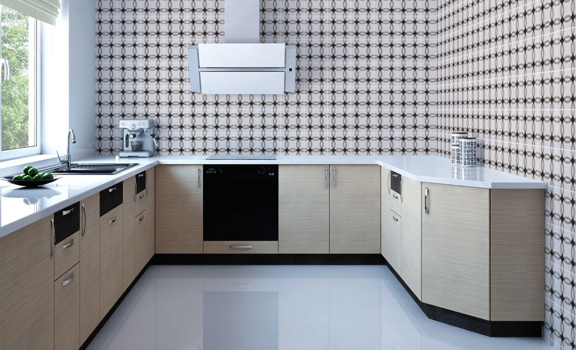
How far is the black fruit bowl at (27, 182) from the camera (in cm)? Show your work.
Edge pixels: (1, 178), (59, 178)
True span ≈ 27.8 cm
Span in the image = 59 − 1 = 58 px
Focal length ≈ 550 px
Distance = focal length × true span ÷ span in the image = 550 × 27.8 ÷ 58 = 263.6 cm
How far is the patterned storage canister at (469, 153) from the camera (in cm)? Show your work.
Edge pixels: (468, 137), (468, 166)
True span ≈ 19.6 cm
Span in the image = 166 − 137 = 29 px
Distance = focal length × true span ÷ span in the image = 550 × 19.6 ÷ 29 = 371.7 cm
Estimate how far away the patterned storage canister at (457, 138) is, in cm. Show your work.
Edge pixels: (450, 136), (468, 136)
True span ≈ 12.0 cm
Span in the image = 468 − 450 = 18 px
Distance = focal length × true span ÷ span in the image = 550 × 12.0 ÷ 18 = 366.7 cm
